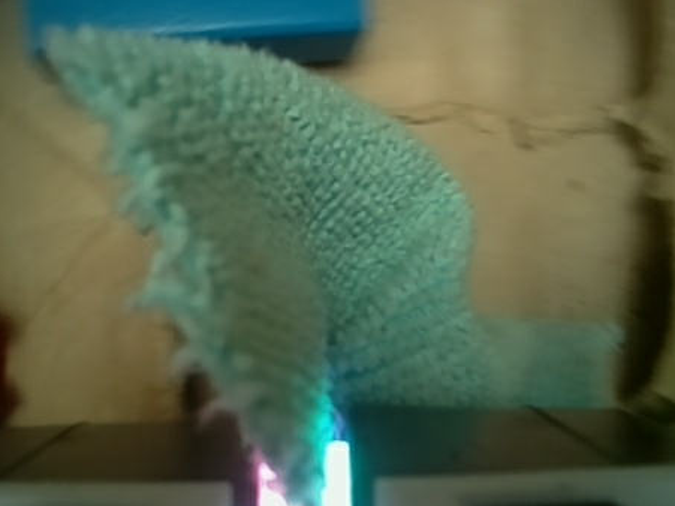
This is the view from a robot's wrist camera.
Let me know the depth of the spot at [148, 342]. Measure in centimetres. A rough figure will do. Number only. 10
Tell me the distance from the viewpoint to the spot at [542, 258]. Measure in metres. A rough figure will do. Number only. 0.11
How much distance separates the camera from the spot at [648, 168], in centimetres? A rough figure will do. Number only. 11
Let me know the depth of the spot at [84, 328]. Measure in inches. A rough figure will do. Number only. 4
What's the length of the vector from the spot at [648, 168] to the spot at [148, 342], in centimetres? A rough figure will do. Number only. 11
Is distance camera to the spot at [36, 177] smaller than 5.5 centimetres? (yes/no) No.
